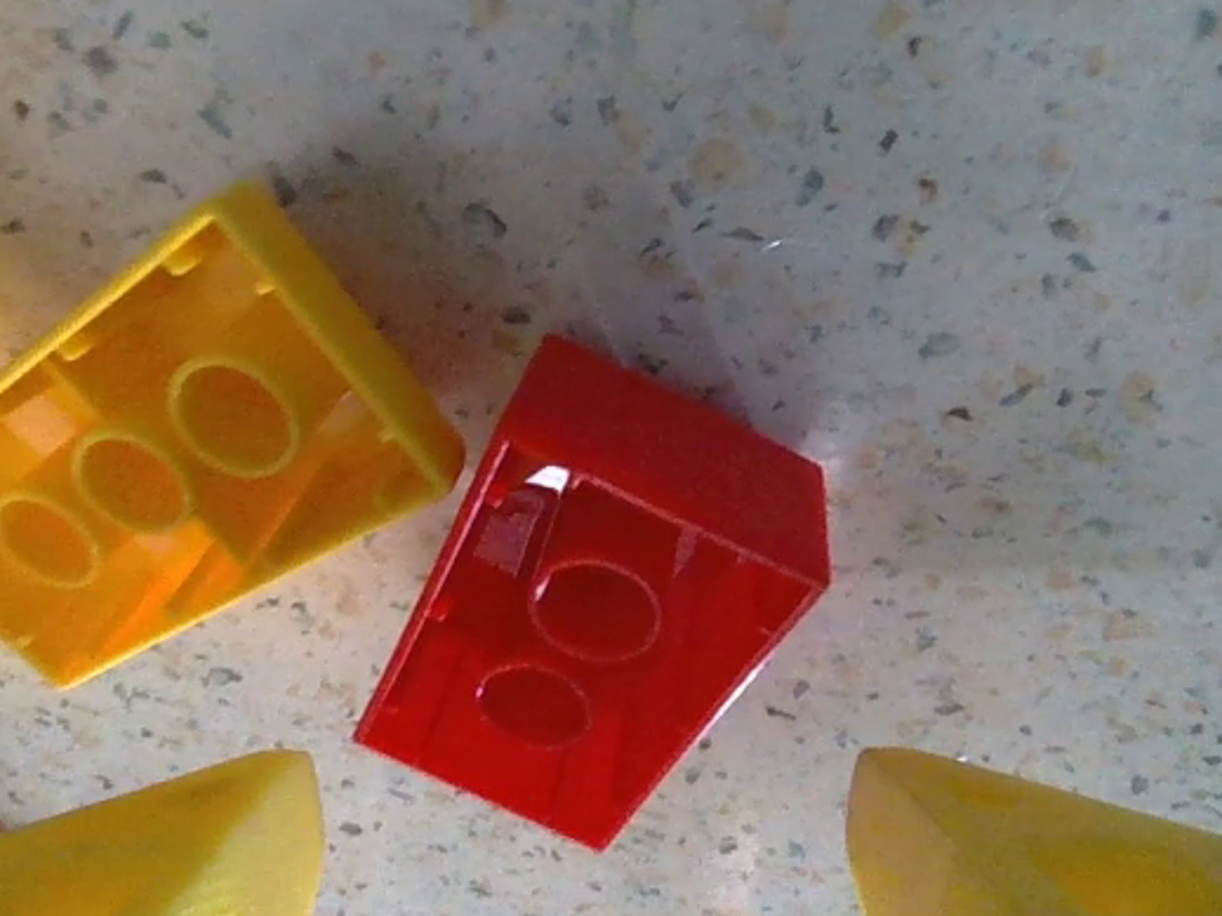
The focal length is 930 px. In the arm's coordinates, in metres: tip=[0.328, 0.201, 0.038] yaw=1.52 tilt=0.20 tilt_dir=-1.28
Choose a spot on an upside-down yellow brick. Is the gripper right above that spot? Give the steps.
Upside-down yellow brick: pixel (168, 469)
Going straight down, the gripper lands at: (592, 749)
Error right in the image ~ -0.044 m
Error up in the image ~ 0.030 m
Image right, in the arm's axes = (cos(yaw), sin(yaw)) = (cos(1.52), sin(1.52)) = (0.051, 0.999)
Image up, in the arm's axes = (-sin(yaw), cos(yaw)) = (-0.999, 0.051)
Move = error right * image right + error up * image up = -0.044 * (0.051, 0.999) + 0.030 * (-0.999, 0.051) = (-0.032, -0.042) m
Target = tip + move = (0.328, 0.201) + (-0.032, -0.042) = (0.296, 0.159) m
Length of the move = sqrt((-0.032)**2 + (-0.042)**2) = 0.053 m
Lined up (within 0.02 m)? 0.053 >= 0.02, so no
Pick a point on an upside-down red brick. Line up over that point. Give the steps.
Upside-down red brick: pixel (601, 620)
Going straight down, the gripper lands at: (592, 749)
Error right in the image ~ 0.001 m
Error up in the image ~ 0.018 m
Image right, in the arm's axes = (cos(yaw), sin(yaw)) = (cos(1.52), sin(1.52)) = (0.051, 0.999)
Image up, in the arm's axes = (-sin(yaw), cos(yaw)) = (-0.999, 0.051)
Move = error right * image right + error up * image up = 0.001 * (0.051, 0.999) + 0.018 * (-0.999, 0.051) = (-0.018, 0.002) m
Target = tip + move = (0.328, 0.201) + (-0.018, 0.002) = (0.310, 0.203) m
Length of the move = sqrt((-0.018)**2 + 0.002**2) = 0.018 m
Lined up already (within 0.02 m)? 0.018 < 0.02, so yes
